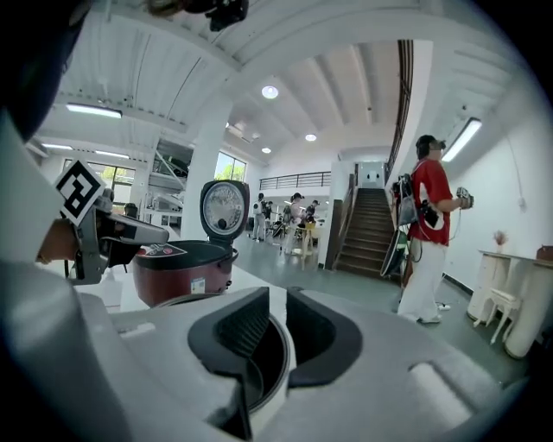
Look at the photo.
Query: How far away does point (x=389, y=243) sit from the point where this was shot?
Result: It's roughly 2.23 meters from the lens.
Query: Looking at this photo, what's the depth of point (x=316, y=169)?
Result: It's 6.10 meters away.
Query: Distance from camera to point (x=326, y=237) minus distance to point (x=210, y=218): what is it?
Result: 1.67 meters, approximately.
